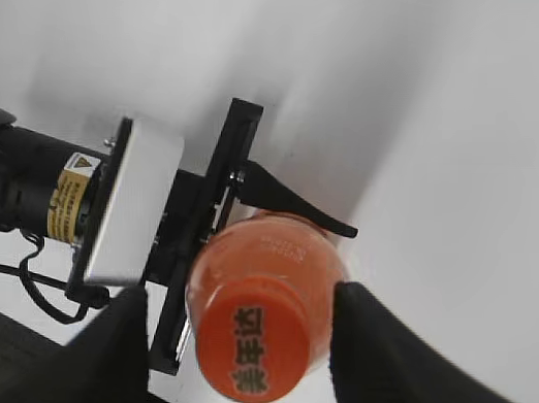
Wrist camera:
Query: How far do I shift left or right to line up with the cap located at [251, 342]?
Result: 0.1 inches to the right
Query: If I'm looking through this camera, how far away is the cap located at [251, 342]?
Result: 4.8 inches
